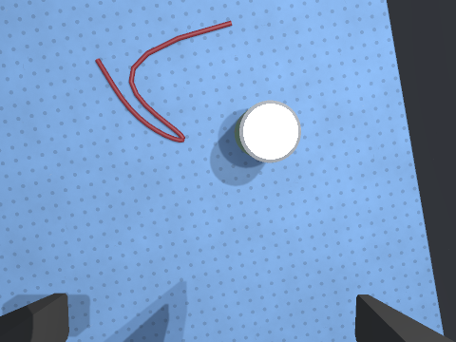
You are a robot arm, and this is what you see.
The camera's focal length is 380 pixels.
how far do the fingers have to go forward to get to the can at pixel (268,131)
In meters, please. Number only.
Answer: 0.265
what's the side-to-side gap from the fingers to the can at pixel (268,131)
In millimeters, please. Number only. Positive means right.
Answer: +41
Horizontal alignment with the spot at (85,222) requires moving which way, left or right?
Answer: left
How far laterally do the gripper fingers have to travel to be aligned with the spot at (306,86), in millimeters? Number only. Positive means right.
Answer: +102
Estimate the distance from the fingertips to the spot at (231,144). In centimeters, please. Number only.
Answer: 38.7
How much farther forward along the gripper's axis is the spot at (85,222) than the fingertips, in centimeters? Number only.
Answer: 37.0
